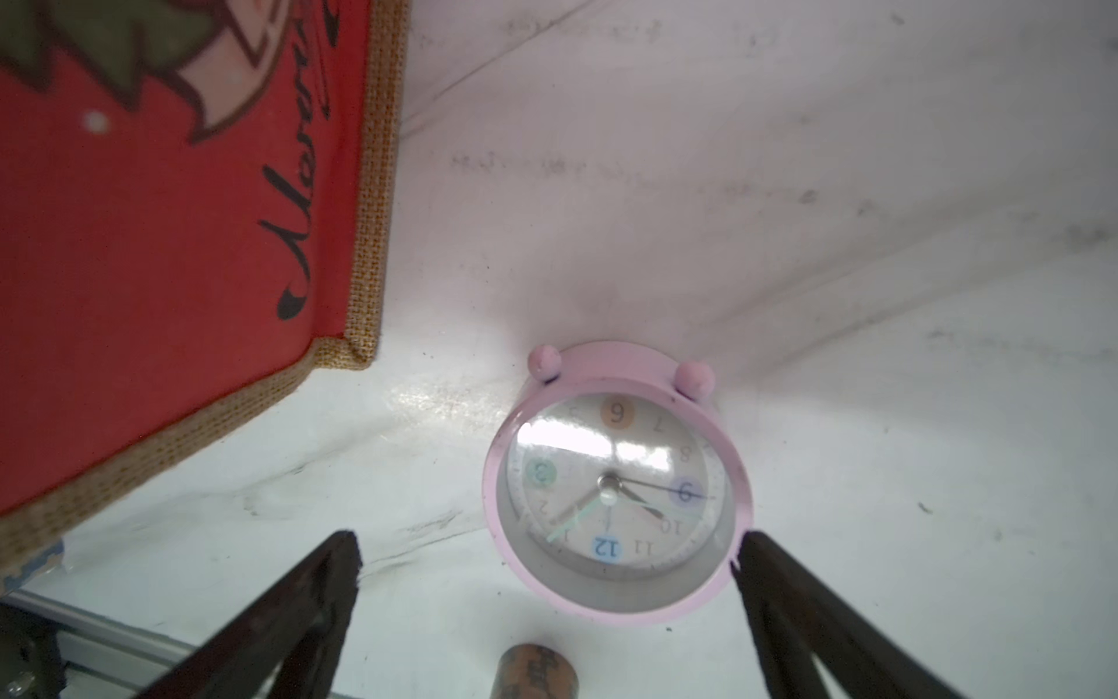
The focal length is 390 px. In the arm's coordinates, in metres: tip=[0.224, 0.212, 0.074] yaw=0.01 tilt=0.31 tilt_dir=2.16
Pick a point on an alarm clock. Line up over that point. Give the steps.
Alarm clock: at (616, 485)
Going straight down, the gripper lands at: (569, 465)
Gap right in the picture ≈ 0.017 m
Gap up in the picture ≈ -0.006 m
Picture right, in the arm's axes = (cos(yaw), sin(yaw)) = (cos(0.01), sin(0.01)) = (1.000, 0.010)
Picture up, in the arm's axes = (-sin(yaw), cos(yaw)) = (-0.010, 1.000)
Move = gap right · picture right + gap up · picture up = 0.017 · (1.000, 0.010) + (-0.006) · (-0.010, 1.000) = (0.017, -0.006) m
New position = tip + move = (0.224, 0.212) + (0.017, -0.006) = (0.241, 0.206) m
Length of the move = √(0.017² + (-0.006)²) = 0.018 m
Lined up to begin with (within 0.02 m)? 0.018 < 0.02, so yes
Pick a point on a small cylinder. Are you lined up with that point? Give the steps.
Small cylinder: at (539, 673)
Going straight down, the gripper lands at: (569, 465)
Gap right in the picture ≈ -0.013 m
Gap up in the picture ≈ -0.105 m
Picture right, in the arm's axes = (cos(yaw), sin(yaw)) = (cos(0.01), sin(0.01)) = (1.000, 0.010)
Picture up, in the arm's axes = (-sin(yaw), cos(yaw)) = (-0.010, 1.000)
Move = gap right · picture right + gap up · picture up = -0.013 · (1.000, 0.010) + (-0.105) · (-0.010, 1.000) = (-0.012, -0.105) m
New position = tip + move = (0.224, 0.212) + (-0.012, -0.105) = (0.212, 0.107) m
Length of the move = √((-0.012)² + (-0.105)²) = 0.106 m
Lined up (within 0.02 m)? 0.106 ≥ 0.02, so no
